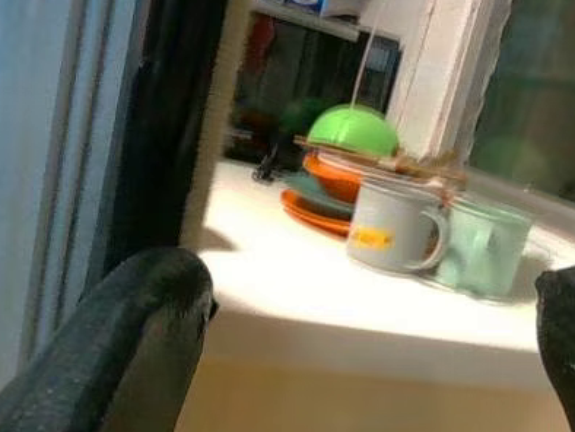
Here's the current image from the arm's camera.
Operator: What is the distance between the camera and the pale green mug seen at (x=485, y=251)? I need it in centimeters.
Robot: 51.2 cm
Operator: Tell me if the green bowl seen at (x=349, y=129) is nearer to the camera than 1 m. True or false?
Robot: true
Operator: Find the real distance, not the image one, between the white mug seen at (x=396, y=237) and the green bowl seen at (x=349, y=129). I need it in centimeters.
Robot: 34.9 cm
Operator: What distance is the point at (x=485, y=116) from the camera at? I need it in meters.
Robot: 0.966 m
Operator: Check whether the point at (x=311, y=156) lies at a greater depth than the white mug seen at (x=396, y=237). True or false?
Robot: true
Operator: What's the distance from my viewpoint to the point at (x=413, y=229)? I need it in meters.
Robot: 0.519 m
